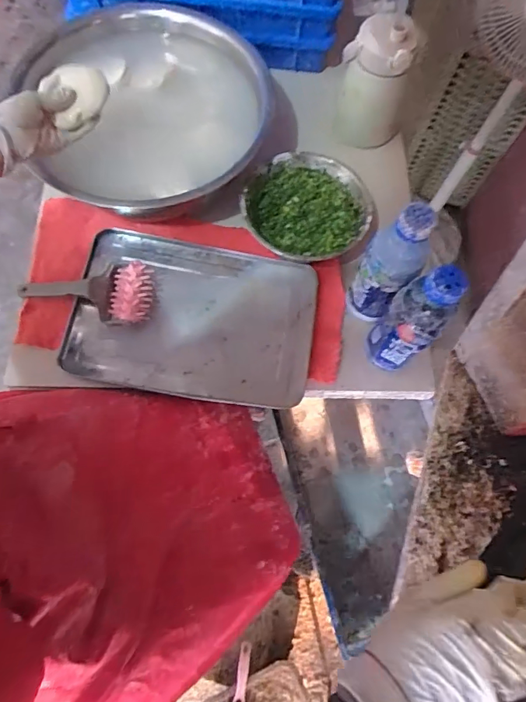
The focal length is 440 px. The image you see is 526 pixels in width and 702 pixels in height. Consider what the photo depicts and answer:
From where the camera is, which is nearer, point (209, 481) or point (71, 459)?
point (71, 459)

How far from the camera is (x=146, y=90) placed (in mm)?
696

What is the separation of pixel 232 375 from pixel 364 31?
54.6 centimetres

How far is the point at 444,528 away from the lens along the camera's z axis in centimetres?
48.4

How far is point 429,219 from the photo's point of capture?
46.7cm

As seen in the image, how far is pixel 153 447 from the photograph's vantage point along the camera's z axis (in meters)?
0.588

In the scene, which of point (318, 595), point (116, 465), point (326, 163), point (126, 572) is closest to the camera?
point (126, 572)

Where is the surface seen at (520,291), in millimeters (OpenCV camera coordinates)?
(223, -51, 381)

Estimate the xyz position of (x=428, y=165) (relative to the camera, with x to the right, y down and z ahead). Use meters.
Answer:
(0.535, -0.599, 1.424)

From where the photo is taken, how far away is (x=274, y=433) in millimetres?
1154

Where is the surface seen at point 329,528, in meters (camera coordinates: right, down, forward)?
(0.125, 0.331, 0.822)

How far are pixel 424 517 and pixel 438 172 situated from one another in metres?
1.277

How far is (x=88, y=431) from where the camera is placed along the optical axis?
0.548 meters

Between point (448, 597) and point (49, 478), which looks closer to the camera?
point (448, 597)

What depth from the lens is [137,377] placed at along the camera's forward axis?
2.010 feet

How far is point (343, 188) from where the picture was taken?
686 mm

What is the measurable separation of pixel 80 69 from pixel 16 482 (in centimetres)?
51.6

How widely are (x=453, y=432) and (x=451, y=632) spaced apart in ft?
0.792

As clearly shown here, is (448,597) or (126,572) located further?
(126,572)

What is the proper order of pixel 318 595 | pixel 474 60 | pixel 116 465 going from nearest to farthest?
pixel 116 465 < pixel 474 60 < pixel 318 595

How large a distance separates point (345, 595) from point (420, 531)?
36.8 cm

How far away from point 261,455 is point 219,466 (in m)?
0.079

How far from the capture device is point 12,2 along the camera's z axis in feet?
6.108
